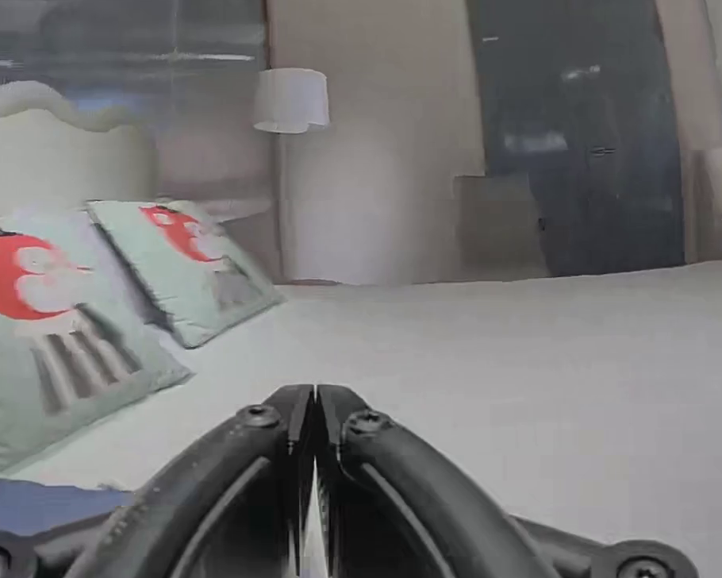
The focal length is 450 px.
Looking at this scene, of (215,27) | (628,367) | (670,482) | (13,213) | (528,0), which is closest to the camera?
(670,482)

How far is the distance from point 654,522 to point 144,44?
77.78 inches

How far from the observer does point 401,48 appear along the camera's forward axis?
2648 mm

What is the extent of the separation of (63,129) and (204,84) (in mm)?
1087

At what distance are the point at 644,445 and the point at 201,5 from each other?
243.1 centimetres

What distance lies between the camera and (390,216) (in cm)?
287.5

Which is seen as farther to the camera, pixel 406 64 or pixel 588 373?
pixel 406 64

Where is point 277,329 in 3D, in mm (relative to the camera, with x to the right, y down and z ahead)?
(-188, 94, 1018)

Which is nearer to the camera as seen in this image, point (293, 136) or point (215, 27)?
point (215, 27)

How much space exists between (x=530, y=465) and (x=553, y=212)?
2.612 meters

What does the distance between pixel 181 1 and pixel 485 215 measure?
1755 millimetres

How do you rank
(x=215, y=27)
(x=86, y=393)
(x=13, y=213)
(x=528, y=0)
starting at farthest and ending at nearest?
1. (x=528, y=0)
2. (x=215, y=27)
3. (x=13, y=213)
4. (x=86, y=393)

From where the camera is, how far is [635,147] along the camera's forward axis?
2567 millimetres

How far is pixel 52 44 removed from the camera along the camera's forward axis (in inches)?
38.84

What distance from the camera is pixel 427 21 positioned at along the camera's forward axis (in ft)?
8.468

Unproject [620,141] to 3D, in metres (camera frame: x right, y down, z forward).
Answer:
(1.739, -0.891, 2.576)

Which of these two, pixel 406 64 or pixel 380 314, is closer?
pixel 380 314

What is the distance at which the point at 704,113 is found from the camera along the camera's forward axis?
94.94 inches

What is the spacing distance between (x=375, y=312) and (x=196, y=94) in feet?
4.868

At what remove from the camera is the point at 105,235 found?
0.911 m

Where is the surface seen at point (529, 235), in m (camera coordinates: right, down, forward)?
(0.754, -0.217, 1.925)

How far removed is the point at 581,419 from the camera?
0.532m

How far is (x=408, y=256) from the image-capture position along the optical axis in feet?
9.558
